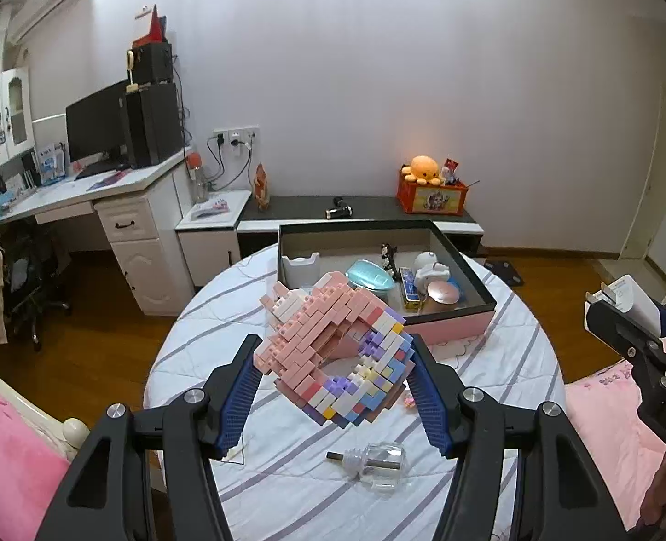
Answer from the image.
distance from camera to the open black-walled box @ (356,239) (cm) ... 51
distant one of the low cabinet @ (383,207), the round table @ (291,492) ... low cabinet
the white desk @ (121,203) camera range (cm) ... 89
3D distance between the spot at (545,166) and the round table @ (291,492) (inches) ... 83
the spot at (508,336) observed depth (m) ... 0.35
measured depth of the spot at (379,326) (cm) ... 10
